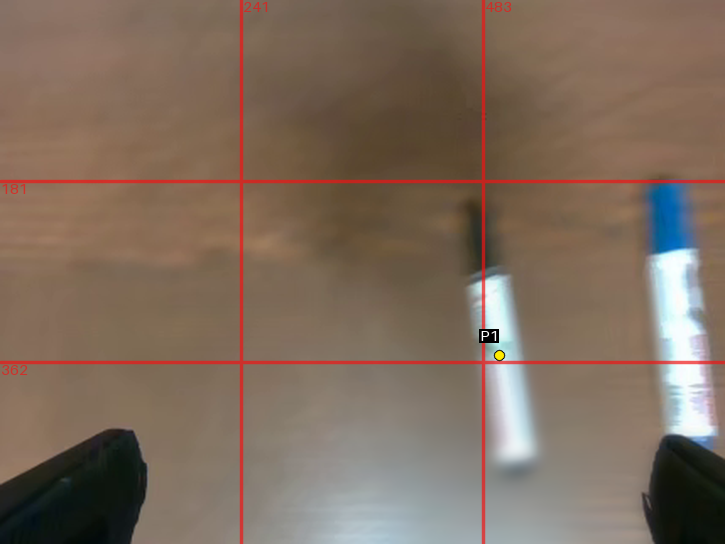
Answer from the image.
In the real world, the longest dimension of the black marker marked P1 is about 0.148 meters.
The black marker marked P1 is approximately 0.024 meters in width.
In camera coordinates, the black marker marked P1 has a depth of 0.282 meters.
